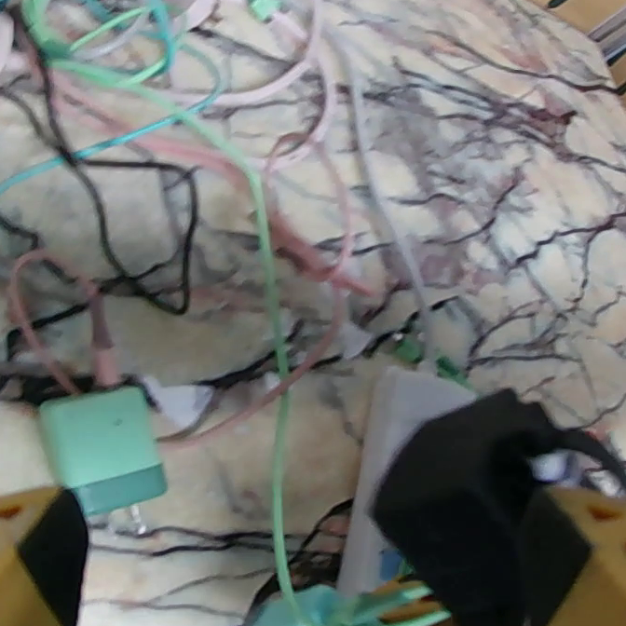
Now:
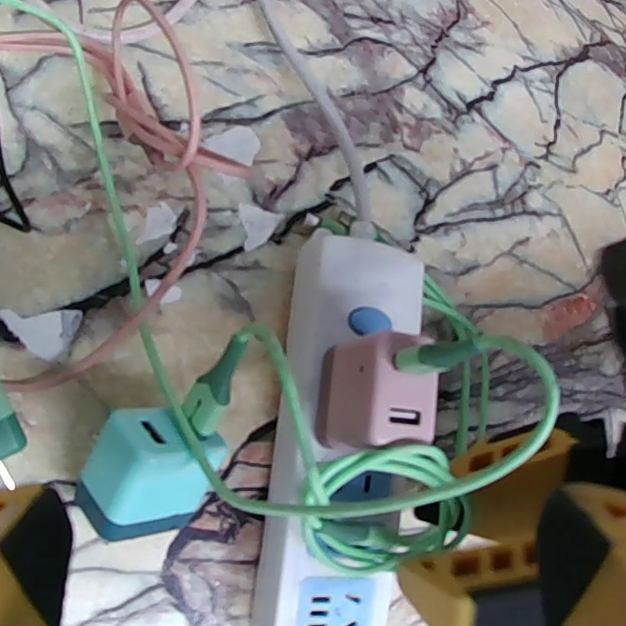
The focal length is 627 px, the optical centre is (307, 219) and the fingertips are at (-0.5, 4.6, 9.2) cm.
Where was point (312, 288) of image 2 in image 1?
[391, 397]
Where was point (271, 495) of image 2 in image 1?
[343, 560]
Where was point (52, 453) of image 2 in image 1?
[173, 503]
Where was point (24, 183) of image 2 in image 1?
[172, 272]
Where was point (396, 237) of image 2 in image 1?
[455, 364]
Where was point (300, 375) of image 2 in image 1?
[375, 465]
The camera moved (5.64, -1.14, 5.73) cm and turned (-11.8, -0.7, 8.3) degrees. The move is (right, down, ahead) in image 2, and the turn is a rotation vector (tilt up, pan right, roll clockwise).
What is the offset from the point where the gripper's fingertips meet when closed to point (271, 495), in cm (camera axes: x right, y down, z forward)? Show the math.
In image 1: (343, 560)
Lens distortion: too large to triangulate
Depth by eye ≈ 24.0 cm
Right of the camera ≈ -1.5 cm
Down from the camera ≈ 11.4 cm
From the fingertips = (right, down, depth) - fingertips = (-1.5, 11.4, 24.0) - (-0.5, 4.6, 9.2) = (-1.0, 6.8, 14.8) cm
Between the fingers? no
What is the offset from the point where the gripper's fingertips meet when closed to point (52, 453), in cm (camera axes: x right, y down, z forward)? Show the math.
In image 1: (173, 503)
Lens distortion: too large to triangulate
Depth by eye ≈ 21.0 cm
Right of the camera ≈ -9.7 cm
Down from the camera ≈ 8.9 cm
From the fingertips = (right, down, depth) - fingertips = (-9.7, 8.9, 21.0) - (-0.5, 4.6, 9.2) = (-9.2, 4.3, 11.8) cm
Between the fingers? no
